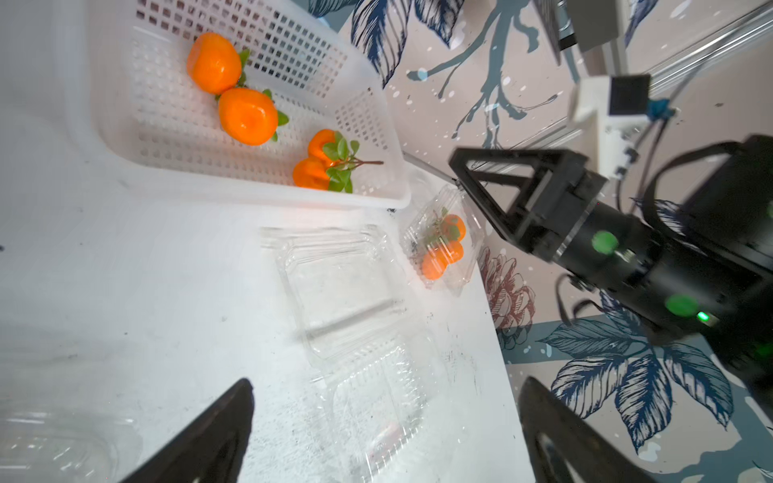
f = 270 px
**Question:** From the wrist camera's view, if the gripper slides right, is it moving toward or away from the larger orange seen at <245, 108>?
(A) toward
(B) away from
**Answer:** (B) away from

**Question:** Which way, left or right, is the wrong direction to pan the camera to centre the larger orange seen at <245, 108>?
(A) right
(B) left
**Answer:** (A) right

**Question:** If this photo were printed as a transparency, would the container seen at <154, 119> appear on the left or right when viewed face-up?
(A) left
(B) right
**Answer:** (A) left

